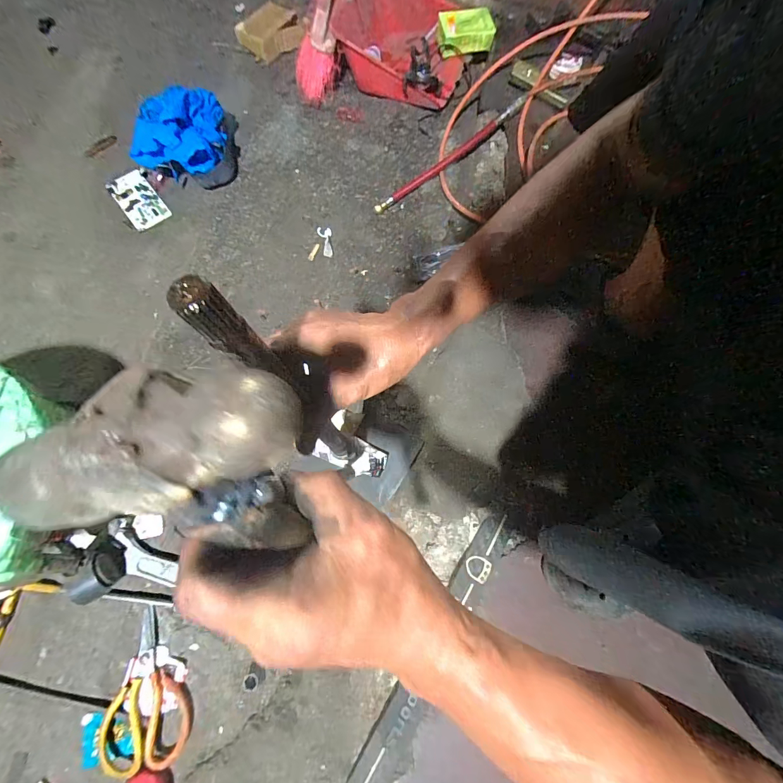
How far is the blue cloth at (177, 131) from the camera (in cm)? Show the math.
Edges: (129, 151), (237, 150)
True size ≈ 20.9 cm
Size in pixels = √((237 - 129)² + (151 - 150)²) = 108 px
Focal length ≈ 370 px
Depth = focal length × true size / size in pixels = 370 × 20.9 / 108 = 71.6 cm
